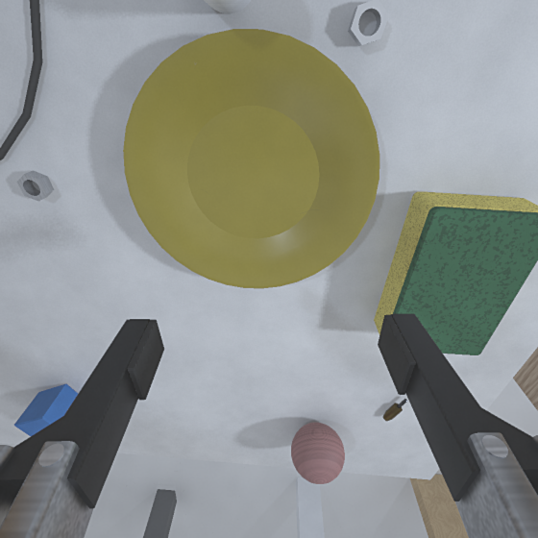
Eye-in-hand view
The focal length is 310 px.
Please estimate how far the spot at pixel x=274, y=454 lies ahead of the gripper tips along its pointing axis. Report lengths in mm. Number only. 125
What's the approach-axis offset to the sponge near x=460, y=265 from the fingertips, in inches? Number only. 3.3
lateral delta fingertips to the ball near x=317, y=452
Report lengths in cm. 4.8 right
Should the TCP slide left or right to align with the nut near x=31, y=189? left
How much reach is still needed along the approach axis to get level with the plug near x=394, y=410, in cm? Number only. 11.0
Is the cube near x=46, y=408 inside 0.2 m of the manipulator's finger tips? No
